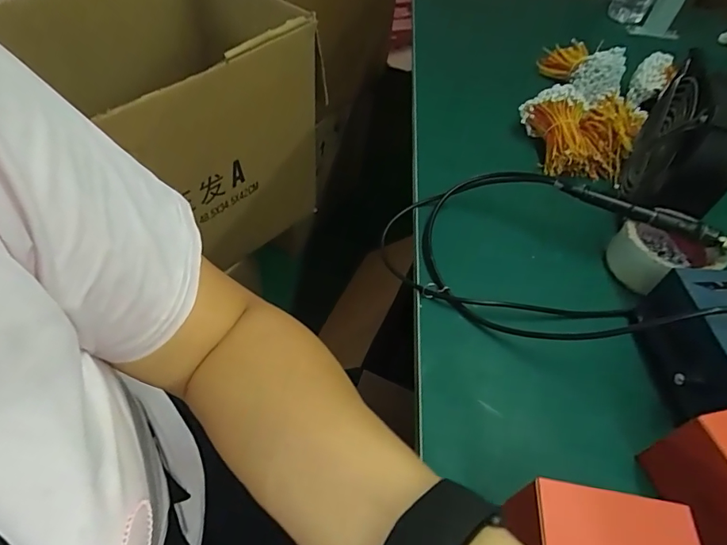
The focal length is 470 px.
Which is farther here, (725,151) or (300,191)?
(300,191)

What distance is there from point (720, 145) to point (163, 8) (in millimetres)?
977

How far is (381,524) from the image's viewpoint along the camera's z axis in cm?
17.8

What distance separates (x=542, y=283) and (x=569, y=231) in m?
0.08

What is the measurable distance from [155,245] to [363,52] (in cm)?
126.7

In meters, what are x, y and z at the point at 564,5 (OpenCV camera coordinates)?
(0.406, -0.545, 0.977)

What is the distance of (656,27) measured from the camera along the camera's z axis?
91.9 centimetres

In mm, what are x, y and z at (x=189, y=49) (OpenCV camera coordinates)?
(-359, -459, 939)

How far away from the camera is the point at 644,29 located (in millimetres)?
910

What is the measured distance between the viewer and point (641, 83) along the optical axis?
0.67 meters

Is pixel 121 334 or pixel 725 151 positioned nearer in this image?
pixel 121 334

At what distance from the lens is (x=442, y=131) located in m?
1.75

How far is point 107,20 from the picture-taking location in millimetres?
1010

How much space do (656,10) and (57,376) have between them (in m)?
1.11

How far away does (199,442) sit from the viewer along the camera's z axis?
1.390 ft

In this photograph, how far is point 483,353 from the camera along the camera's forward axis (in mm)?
410

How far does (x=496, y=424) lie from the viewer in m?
0.38

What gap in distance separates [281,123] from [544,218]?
1.571ft

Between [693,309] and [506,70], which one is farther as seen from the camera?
[506,70]

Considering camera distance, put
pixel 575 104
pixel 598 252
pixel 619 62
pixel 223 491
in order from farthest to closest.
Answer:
pixel 619 62 → pixel 575 104 → pixel 598 252 → pixel 223 491

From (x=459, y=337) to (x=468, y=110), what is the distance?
53.05 inches

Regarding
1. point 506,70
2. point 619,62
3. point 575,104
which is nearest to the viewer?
point 575,104

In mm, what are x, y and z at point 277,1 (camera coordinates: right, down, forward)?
(-137, -431, 735)
